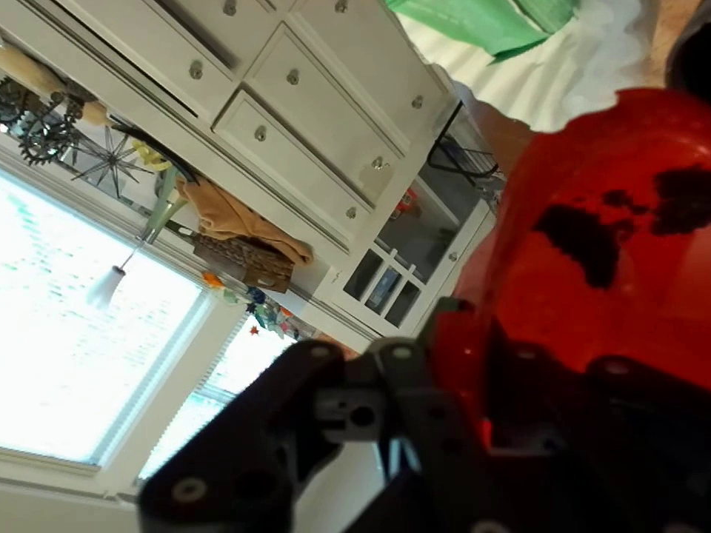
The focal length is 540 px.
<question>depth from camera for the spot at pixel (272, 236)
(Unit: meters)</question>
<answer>~1.944 m</answer>
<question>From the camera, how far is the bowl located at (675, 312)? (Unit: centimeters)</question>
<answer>~18.4 cm</answer>
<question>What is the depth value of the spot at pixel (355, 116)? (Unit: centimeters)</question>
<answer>~187.7 cm</answer>
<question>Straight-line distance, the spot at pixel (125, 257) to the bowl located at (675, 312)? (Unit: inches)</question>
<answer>~91.3 in</answer>
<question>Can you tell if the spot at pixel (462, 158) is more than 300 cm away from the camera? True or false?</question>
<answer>false</answer>
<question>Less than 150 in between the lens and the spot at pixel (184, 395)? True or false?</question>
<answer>true</answer>
